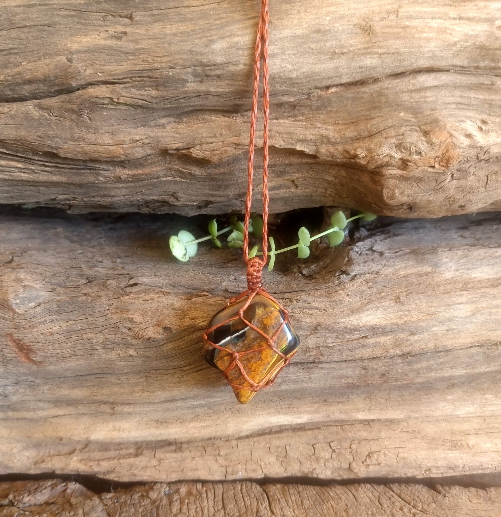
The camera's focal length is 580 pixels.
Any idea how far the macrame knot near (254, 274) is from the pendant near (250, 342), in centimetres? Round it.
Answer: 2 centimetres
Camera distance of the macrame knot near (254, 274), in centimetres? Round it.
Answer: 20 centimetres
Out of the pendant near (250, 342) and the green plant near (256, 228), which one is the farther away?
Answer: The green plant
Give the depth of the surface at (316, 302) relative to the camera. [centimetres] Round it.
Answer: 21 centimetres
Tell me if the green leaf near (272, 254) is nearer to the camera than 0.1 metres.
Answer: No
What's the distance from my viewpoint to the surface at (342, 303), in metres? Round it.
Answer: 0.21 metres
